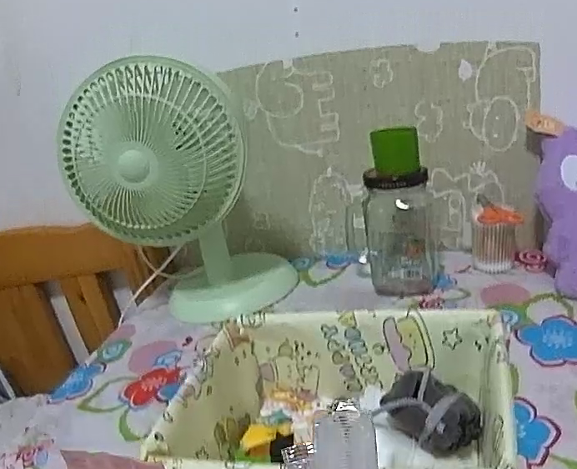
Operator: Please report the distance between the lens and the spot at (x=276, y=168). Tell me briefly.
Robot: Depth: 726 mm.
Operator: Please report the distance between the lens and the spot at (x=343, y=253). Tell me briefly.
Robot: Depth: 736 mm.
Operator: Please report the distance between the lens and the spot at (x=189, y=88). Tell me briefly.
Robot: Depth: 488 mm.
Operator: Please report the distance between the lens and the spot at (x=434, y=68). Tell me briefly.
Robot: Depth: 618 mm.
Operator: Please report the distance between the lens and the spot at (x=127, y=227). Tell me briefly.
Robot: Depth: 563 mm.
Operator: Please report the distance between the lens and the spot at (x=235, y=64). Tell me briefly.
Robot: Depth: 689 mm.
Operator: Tell me how far it is between the spot at (x=434, y=68) and the spot at (x=276, y=168). Tell me briefly.
Robot: Estimated: 255 mm.
